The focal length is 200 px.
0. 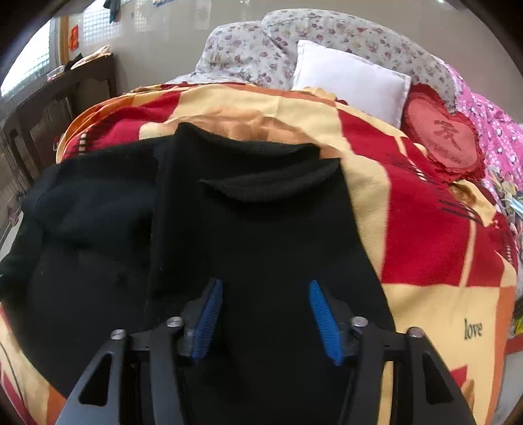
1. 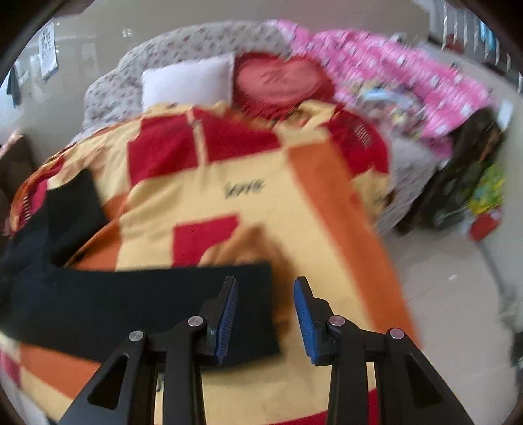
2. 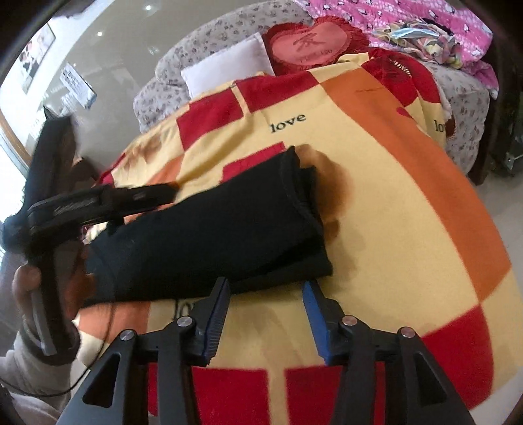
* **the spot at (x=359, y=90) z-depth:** 8.6 inches
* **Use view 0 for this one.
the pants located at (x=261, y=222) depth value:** 5.0 inches
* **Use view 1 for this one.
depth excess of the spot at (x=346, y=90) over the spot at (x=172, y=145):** 14.7 inches
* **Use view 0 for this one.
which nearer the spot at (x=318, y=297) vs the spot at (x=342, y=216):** The spot at (x=318, y=297)
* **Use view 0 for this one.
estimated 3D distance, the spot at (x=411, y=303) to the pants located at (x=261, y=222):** 5.7 inches
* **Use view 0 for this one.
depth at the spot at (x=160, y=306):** 4.1 inches
